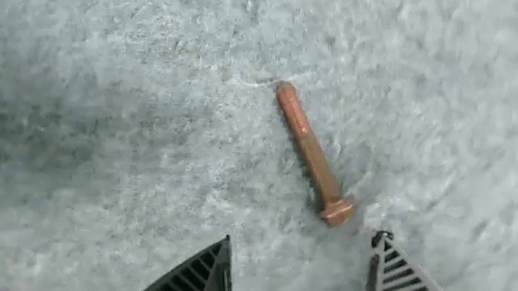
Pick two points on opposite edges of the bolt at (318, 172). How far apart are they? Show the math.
Actual size: about 7.3 cm
Endpoints: (276, 89), (343, 222)
Apparent size = sqrt((343 - 276)^2 + (222 - 89)^2) = 149 px
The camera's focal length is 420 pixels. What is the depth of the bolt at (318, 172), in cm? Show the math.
Depth = focal length * actual size / apparent size = 420 * 7.3 / 149 = 20.6 cm
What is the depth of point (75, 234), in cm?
18.9
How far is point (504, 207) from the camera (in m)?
0.228
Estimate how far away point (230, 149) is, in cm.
20.5
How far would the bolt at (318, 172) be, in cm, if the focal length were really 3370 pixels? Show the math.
Depth = focal length * actual size / apparent size = 3370 * 7.3 / 149 = 165.1 cm
